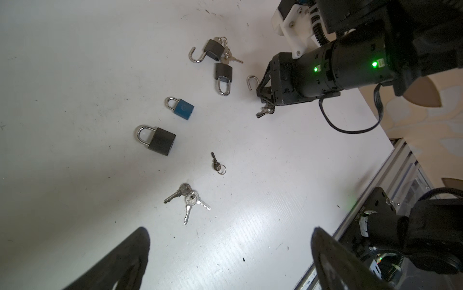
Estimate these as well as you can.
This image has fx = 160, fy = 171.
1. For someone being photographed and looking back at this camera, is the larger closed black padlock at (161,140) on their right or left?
right
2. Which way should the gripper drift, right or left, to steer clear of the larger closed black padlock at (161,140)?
right
